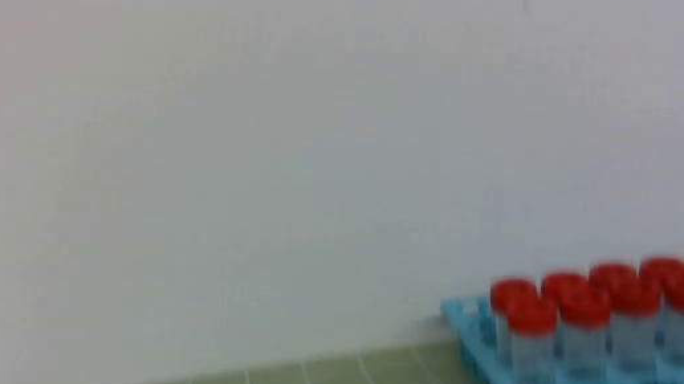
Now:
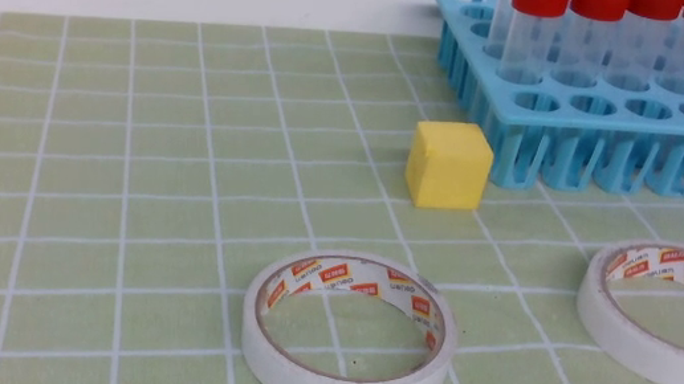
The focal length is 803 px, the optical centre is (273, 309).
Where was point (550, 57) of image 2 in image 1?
[557, 353]
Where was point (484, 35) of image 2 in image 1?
[494, 346]
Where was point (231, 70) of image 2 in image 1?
out of view
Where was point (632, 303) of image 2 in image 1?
out of view
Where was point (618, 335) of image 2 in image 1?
out of view
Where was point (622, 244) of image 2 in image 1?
out of view
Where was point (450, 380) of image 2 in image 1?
out of view
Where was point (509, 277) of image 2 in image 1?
out of view
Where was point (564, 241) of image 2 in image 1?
out of view
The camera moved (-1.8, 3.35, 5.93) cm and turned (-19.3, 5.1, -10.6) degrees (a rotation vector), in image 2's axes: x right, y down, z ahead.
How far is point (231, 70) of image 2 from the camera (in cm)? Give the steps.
Same point in image 1: out of view, so can't triangulate
Depth ≈ 63.4 cm
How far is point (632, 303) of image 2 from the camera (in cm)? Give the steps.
Same point in image 1: out of view, so can't triangulate
Depth ≈ 44.4 cm
